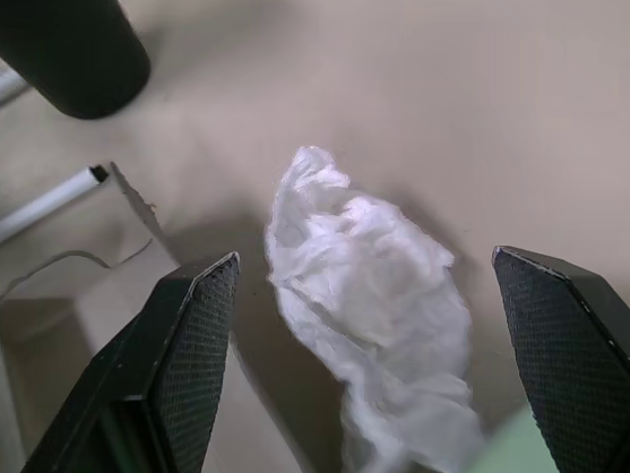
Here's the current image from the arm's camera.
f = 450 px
Input: Give me the range from the camera to the surface at (160,72). Answer in metres. Digits only.
Output: 0.263
Input: Can you tell how far the white marker at (34,211) is from the camera (metres)? Digits only.
Output: 0.221
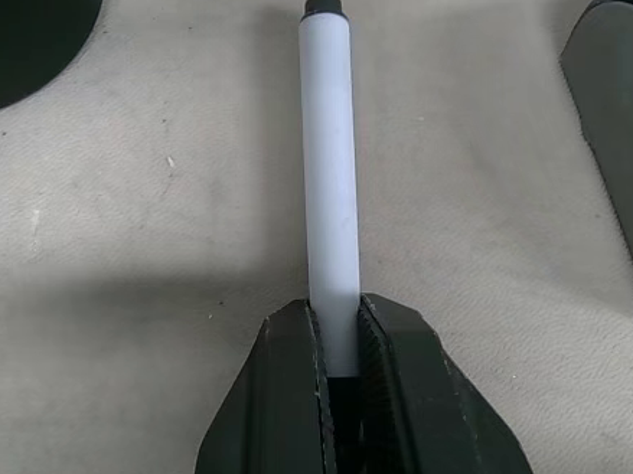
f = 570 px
Input: Give me the range from the camera to the marker at (329,163). Answer in metres. Digits only.
Output: 0.103
Input: Can you tell how far the surface at (558,225) is from the camera (metres)? Digits only.
Output: 0.113
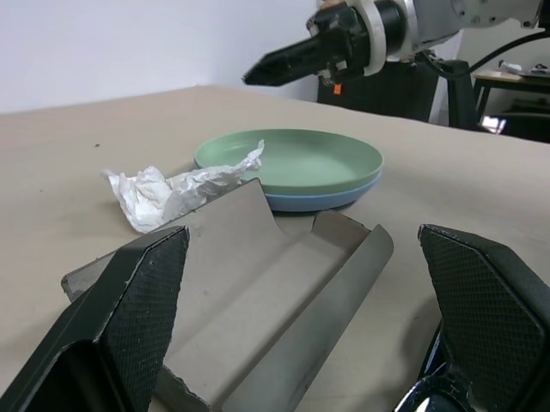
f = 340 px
Input: Give me the range from the camera to the light blue plate at (331,200). Answer in metres. Digits only.
Output: 0.293
Input: Can you tell how far the surface at (316,174) is from the camera (metres)? Digits only.
Output: 0.370
